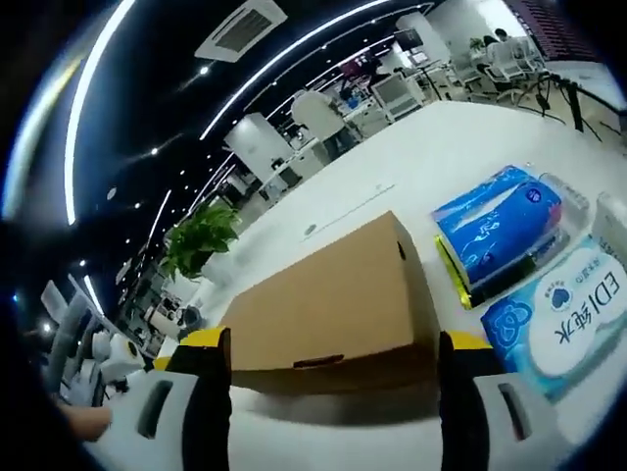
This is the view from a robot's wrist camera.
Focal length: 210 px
Question: Can you tell me which is farther away, the spot at pixel <357, 296> or the spot at pixel <283, 311>?
Answer: spot at pixel <283, 311>

Question: So which is further, the spot at pixel <385, 227> or the spot at pixel <317, 114>?
Answer: spot at pixel <317, 114>

Question: From where this photo was taken, how far away is the spot at pixel <317, 170>, in cm?
Answer: 305.1

Question: Who's closer to the camera, the spot at pixel <336, 111> or the spot at pixel <459, 314>?
Answer: spot at pixel <459, 314>

Question: How far apart are the spot at pixel <336, 111> and the spot at pixel <317, 114> in real space, point to point, in cm?
Answer: 27.1

